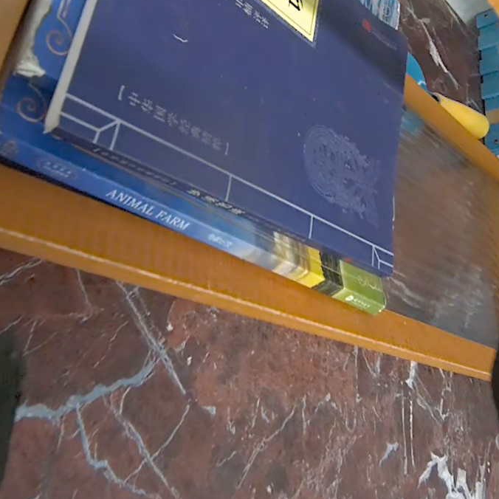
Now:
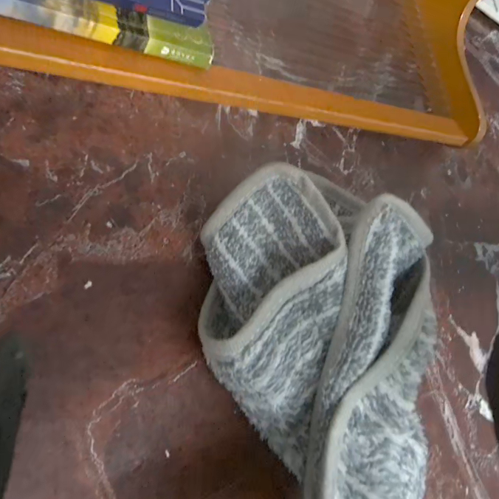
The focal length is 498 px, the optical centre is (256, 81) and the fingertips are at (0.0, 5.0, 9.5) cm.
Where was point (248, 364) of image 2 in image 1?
out of view
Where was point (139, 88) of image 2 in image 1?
[320, 334]
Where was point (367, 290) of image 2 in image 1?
out of view
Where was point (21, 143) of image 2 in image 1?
[211, 385]
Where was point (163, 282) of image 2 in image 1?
out of view
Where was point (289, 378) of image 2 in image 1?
out of view
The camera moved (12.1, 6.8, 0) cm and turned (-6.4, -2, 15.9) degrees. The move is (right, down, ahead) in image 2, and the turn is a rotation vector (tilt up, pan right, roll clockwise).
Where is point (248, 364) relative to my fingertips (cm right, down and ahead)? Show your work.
Match in image 1: out of view, so can't triangulate
Depth ≈ 20.3 cm
Right of the camera ≈ -0.3 cm
Down from the camera ≈ 10.8 cm
Offset = (right, down, depth) − fingertips = (-0.3, 10.8, 20.3) − (0.0, 5.0, 9.5) = (-0.3, 5.8, 10.8) cm
Would the fingertips close on that exact spot? no
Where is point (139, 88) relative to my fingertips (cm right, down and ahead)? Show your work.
Match in image 1: (320, 334)
Lens distortion: small
Corrected for the turn = (320, 334) rotated by (6.4, 2, -15.9) degrees = (391, 242)
Disparity in x = 391 − 139 = 252 px
Pixels from centre = 391 − 256 = 135 px
Depth = (focal length × move right − pixels from centre × move ahead) ÷ disparity = (498 × 12.1 − 135 × 0) ÷ 252 = (6025.8 − 0) ÷ 252 = 6025.8 ÷ 252 = 23.9 cm
Right of the camera = (x − centre x) × depth ÷ focal length = (139 − 256) × 23.9 ÷ 498 = -5.6 cm
Down from the camera = (y − centre y) × depth ÷ focal length = (88 − 81) × 23.9 ÷ 498 = 0.3 cm
Offset = (right, down, depth) − fingertips = (-5.6, 0.3, 23.9) − (0.0, 5.0, 9.5) = (-5.6, -4.7, 14.4) cm
Would the fingertips close on that exact spot? no
